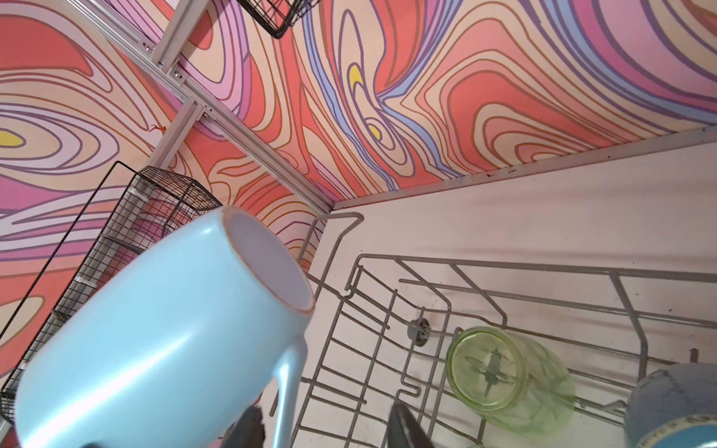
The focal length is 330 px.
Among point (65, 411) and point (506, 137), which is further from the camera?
point (506, 137)

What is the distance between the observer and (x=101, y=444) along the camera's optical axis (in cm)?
10.0

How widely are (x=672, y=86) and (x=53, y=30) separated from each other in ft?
2.767

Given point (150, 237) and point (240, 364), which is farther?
point (150, 237)

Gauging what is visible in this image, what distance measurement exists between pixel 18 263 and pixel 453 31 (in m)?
0.673

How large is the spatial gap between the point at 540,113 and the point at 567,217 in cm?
13.3

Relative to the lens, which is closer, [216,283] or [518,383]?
[216,283]

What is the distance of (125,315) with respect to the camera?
10.1cm

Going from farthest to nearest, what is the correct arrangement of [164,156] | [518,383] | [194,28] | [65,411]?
[164,156] → [194,28] → [518,383] → [65,411]

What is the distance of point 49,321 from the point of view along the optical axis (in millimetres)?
433

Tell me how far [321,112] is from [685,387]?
542mm

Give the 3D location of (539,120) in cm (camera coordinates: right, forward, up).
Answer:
(23.8, 47.3, 12.9)

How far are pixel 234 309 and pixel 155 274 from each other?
0.031m

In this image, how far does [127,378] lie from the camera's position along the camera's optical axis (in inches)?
3.87

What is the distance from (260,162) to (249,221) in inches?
24.84

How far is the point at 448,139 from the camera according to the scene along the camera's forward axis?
550 mm

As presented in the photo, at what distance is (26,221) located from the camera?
1.423 feet

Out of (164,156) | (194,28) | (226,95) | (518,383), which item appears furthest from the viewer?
(226,95)

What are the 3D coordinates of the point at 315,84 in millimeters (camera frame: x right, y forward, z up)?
(-76, 546, 218)

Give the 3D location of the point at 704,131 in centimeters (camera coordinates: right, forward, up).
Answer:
(37.6, 41.3, 9.4)

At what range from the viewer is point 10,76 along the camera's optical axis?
43.7 cm

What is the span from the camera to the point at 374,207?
0.699m

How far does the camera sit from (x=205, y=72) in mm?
599
